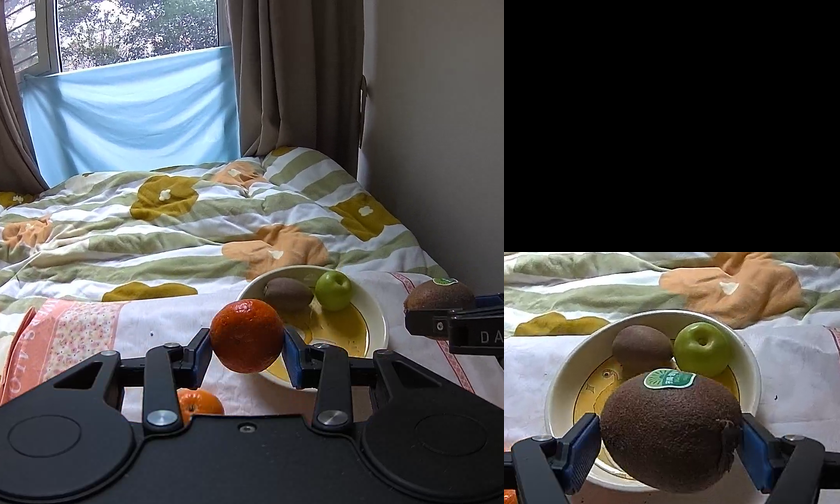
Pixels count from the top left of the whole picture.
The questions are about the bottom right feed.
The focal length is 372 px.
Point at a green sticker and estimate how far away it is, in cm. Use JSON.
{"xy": [669, 378], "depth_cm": 13.2}
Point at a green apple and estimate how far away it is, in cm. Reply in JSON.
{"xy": [704, 348], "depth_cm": 32.8}
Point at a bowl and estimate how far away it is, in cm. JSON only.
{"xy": [561, 385], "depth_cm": 36.1}
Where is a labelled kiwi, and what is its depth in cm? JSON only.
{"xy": [672, 433], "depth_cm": 11.8}
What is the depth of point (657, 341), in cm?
36.4
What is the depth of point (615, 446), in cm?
12.5
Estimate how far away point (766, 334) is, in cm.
39.9
